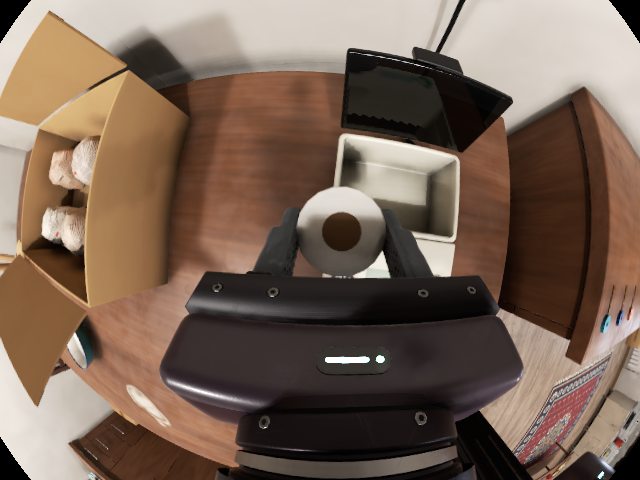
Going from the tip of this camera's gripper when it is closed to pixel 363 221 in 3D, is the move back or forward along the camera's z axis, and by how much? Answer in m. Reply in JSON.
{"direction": "back", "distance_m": 0.027}

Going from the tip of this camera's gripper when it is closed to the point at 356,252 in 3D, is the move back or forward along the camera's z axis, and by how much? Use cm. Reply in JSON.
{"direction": "back", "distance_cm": 2.7}

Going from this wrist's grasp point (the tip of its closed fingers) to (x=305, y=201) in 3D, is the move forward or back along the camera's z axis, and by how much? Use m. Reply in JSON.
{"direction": "forward", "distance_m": 0.133}

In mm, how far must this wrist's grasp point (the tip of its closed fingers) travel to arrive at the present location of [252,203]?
178

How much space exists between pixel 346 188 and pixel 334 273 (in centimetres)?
5.2

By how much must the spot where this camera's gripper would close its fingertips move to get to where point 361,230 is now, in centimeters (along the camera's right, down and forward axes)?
(1.1, 0.9, -2.7)

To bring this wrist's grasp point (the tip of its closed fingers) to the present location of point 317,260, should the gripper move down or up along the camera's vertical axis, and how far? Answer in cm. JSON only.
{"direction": "down", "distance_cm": 2.7}

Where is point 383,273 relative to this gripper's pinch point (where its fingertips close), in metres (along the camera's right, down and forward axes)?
(0.049, 0.048, 0.056)

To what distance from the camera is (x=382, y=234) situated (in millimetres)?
135

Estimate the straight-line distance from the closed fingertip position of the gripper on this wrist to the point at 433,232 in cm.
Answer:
16.6

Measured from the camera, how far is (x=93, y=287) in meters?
0.16

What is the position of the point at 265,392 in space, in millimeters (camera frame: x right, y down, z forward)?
(-13, 35, 43)

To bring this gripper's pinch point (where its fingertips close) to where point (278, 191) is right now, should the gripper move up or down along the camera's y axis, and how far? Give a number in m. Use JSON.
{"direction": "up", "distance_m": 0.051}

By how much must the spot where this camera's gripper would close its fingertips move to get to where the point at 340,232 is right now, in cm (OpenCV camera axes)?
(-0.2, 1.0, -2.7)

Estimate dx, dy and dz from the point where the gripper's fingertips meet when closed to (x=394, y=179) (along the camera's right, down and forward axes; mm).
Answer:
(85, -66, 121)

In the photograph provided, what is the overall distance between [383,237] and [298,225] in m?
0.05

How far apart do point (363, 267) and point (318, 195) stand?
5.2cm

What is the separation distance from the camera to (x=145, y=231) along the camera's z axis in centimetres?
25.0

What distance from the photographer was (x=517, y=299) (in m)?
0.32

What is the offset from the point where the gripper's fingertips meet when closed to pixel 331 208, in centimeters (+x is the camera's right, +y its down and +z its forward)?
(-0.8, -0.4, -2.7)
